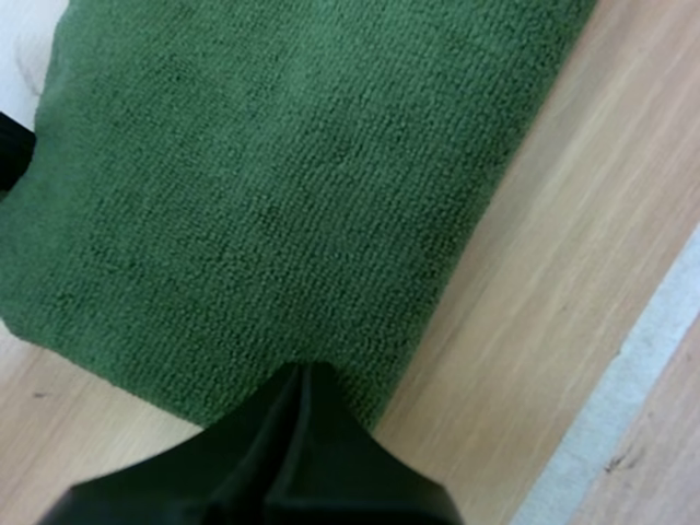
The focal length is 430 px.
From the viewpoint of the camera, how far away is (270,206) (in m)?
0.112

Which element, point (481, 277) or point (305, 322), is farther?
point (481, 277)

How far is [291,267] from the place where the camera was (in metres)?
0.109

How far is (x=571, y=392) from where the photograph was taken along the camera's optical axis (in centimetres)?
12.1

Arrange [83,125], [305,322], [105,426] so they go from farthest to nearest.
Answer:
1. [105,426]
2. [83,125]
3. [305,322]

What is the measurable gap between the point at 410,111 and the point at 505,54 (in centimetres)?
2.7

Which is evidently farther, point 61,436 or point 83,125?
point 61,436

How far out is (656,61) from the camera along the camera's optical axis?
0.129 m

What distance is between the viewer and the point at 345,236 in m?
0.109

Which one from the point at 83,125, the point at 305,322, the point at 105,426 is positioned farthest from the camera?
the point at 105,426

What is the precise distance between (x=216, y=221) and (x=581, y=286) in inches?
4.18

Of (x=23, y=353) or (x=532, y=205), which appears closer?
(x=532, y=205)

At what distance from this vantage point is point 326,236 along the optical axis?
0.109 metres

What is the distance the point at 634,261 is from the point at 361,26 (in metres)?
0.103

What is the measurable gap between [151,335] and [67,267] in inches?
1.34

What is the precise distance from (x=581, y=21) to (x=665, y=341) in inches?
3.57

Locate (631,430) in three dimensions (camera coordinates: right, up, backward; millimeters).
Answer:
(77, -45, -116)

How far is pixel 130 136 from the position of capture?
0.125m

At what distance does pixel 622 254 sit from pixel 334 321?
0.285 feet

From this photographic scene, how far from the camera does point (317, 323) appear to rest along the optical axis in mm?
108

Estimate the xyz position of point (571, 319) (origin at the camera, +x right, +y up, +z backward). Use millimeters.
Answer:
(63, -16, -124)

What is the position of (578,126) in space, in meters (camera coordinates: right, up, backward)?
(0.070, 0.044, -0.131)

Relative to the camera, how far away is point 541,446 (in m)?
0.120
